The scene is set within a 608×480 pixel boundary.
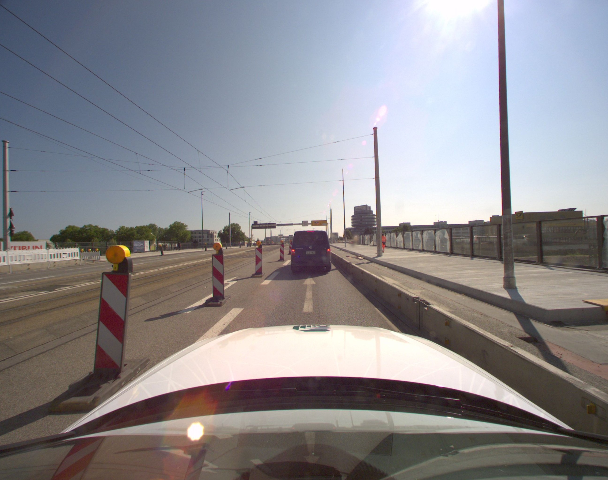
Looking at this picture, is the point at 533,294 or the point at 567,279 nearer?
the point at 533,294

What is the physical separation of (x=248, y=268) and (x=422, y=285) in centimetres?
857

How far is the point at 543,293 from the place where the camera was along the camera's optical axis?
5.27 m

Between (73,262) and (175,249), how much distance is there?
1066 inches

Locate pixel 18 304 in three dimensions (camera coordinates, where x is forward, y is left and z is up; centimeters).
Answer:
(520, 661, -149)

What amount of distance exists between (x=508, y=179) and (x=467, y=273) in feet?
11.9

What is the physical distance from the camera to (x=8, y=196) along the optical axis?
17.5m

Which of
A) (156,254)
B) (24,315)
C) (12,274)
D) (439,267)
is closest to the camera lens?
(24,315)

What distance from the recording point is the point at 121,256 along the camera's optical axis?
30294mm

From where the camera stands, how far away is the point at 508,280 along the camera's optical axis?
19.5 feet

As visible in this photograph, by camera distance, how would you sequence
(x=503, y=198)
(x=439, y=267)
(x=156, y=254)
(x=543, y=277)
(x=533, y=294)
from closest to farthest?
1. (x=533, y=294)
2. (x=503, y=198)
3. (x=543, y=277)
4. (x=439, y=267)
5. (x=156, y=254)

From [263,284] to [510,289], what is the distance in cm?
696

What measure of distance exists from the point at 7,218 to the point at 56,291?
19.5 m

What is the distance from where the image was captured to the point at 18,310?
4699mm

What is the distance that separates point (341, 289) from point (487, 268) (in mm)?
6292

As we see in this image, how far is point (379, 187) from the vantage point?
56.2 ft

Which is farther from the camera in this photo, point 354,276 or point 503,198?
point 354,276

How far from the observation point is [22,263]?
15420 millimetres

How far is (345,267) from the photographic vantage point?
10.8 meters

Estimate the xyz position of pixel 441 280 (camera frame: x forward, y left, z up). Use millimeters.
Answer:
(7665, -4503, -1405)

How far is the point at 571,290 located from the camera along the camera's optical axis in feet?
17.4

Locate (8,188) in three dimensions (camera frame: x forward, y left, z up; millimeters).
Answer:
(17525, 23091, 3855)

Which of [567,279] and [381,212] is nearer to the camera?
[567,279]
